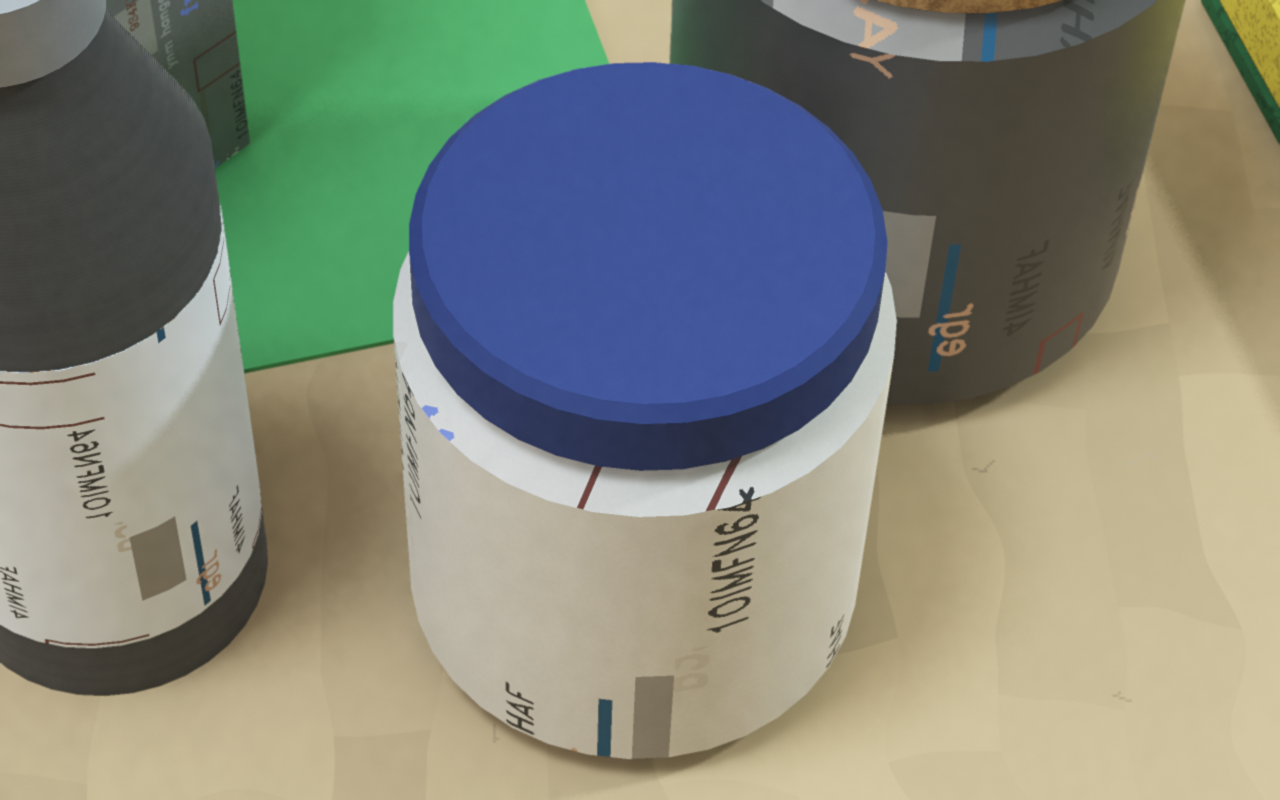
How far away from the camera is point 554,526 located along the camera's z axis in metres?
0.41

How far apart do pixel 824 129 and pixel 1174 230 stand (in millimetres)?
137

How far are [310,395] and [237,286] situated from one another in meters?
0.03

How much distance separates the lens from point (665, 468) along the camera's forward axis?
399mm

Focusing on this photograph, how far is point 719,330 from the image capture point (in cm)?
39.8

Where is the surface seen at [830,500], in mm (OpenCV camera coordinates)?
(29, 15, 421)

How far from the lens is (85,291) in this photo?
38.9 cm

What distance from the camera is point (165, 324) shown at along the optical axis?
40.5 centimetres

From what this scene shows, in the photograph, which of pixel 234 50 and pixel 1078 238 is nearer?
pixel 1078 238

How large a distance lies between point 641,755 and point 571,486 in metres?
0.07

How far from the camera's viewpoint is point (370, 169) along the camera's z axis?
540 millimetres

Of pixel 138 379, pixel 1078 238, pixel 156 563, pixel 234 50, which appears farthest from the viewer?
pixel 234 50

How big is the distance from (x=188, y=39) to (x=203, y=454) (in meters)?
0.11

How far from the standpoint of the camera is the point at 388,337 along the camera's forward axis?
51.5 centimetres

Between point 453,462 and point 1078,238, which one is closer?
point 453,462

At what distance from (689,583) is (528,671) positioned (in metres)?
0.04

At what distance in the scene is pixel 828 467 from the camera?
1.352ft

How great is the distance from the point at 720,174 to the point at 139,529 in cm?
10.6

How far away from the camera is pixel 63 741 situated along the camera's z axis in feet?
1.52

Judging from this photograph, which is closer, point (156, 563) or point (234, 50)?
point (156, 563)

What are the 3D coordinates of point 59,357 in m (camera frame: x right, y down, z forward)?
(-0.082, -0.006, 0.397)

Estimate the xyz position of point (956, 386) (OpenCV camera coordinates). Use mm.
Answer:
(56, -2, 498)

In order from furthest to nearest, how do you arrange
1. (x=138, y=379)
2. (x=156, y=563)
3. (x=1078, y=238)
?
(x=1078, y=238) > (x=156, y=563) > (x=138, y=379)
